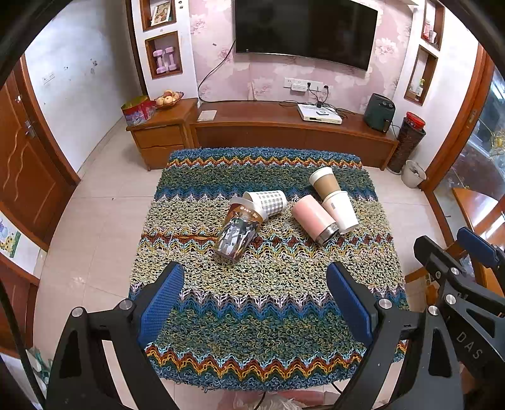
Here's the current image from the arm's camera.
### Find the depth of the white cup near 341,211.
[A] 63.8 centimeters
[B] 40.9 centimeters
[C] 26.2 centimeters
B

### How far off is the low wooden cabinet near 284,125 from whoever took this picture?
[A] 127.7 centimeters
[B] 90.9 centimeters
A

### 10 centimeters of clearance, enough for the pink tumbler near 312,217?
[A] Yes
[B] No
A

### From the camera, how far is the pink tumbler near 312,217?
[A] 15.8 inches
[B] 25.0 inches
A

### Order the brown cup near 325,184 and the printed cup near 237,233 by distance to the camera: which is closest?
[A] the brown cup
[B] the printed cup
B

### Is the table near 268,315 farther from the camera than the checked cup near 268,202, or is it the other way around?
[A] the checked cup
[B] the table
A

